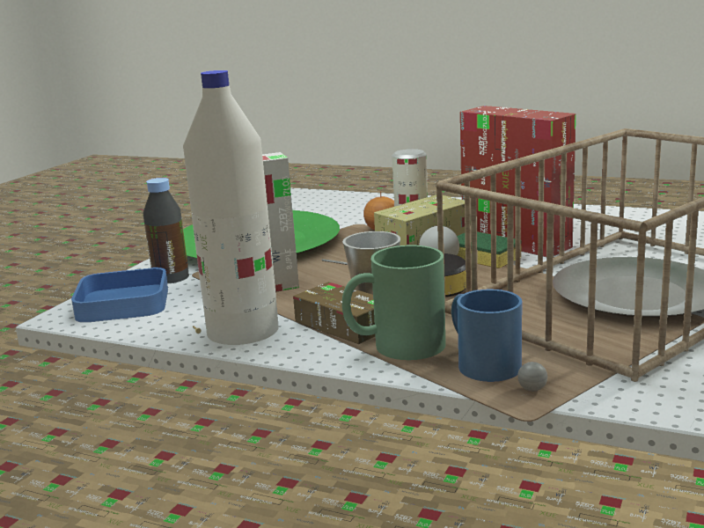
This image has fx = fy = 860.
Q: Is the breadth of the mug at 404,302 smaller than 2.1 inches?
A: No.
Q: Camera-to-mug at 404,302 range in inches?
A: 36.2 inches.
Q: Tell me the distance between the camera and the tray at 121,289. Measure in inches.
A: 47.6 inches.
